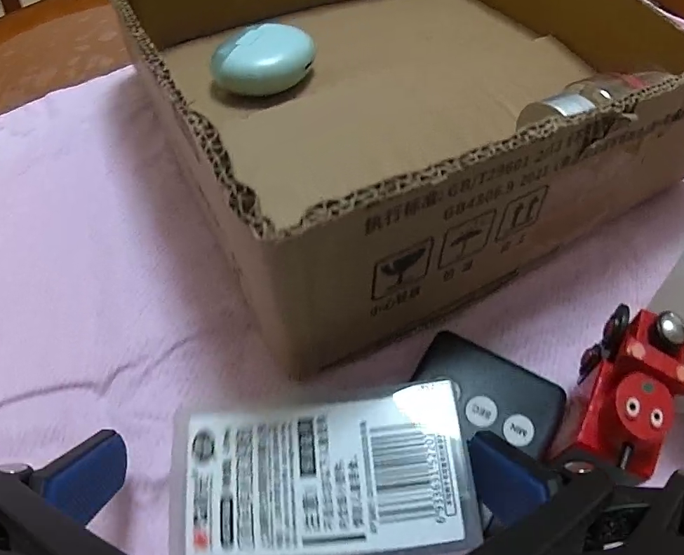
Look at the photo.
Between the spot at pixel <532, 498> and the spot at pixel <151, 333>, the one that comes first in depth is the spot at pixel <532, 498>.
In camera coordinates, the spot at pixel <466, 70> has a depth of 276 mm.
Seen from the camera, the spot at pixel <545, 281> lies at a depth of 203 mm.
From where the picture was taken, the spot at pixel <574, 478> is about 88 mm away.
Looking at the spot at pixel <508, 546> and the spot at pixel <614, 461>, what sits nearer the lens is the spot at pixel <508, 546>.
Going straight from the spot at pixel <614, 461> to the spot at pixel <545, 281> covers 94 mm.
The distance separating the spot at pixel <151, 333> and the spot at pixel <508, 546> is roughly 153 mm.
